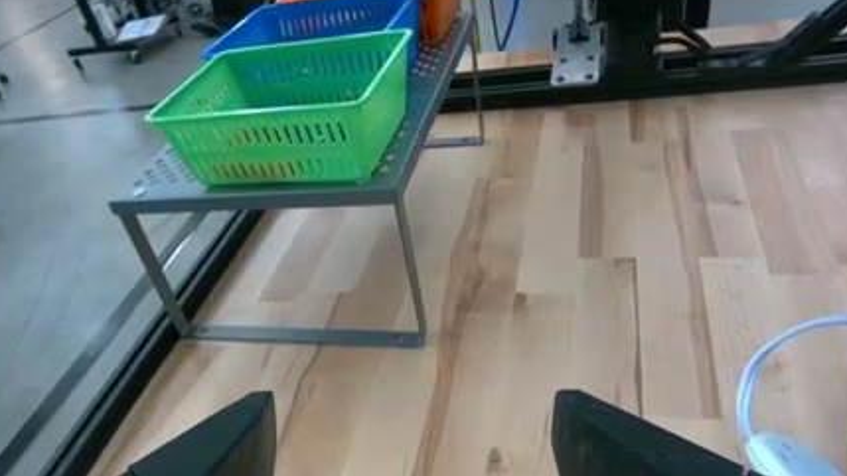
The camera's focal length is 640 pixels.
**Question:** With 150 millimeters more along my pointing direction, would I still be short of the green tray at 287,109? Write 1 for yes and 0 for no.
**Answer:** 1

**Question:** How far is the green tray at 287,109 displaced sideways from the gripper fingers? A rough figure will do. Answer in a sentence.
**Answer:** To line the gripper up with the green tray at 287,109, it needs to move 53 millimeters left.

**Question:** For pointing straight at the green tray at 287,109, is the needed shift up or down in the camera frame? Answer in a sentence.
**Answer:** To line up on the green tray at 287,109, the camera view shows the gripper should go up.

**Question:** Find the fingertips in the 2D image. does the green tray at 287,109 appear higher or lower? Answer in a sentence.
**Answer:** In the 2D image, the green tray at 287,109 appears higher than the fingertips.

